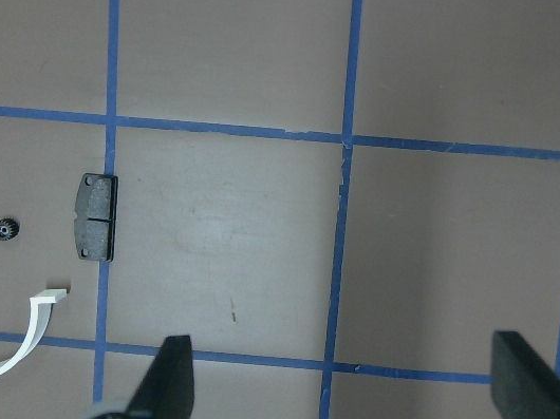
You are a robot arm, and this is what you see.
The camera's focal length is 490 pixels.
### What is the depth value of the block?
roughly 49.8 cm

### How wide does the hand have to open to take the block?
roughly 4.2 cm

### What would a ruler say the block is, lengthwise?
roughly 8.8 cm

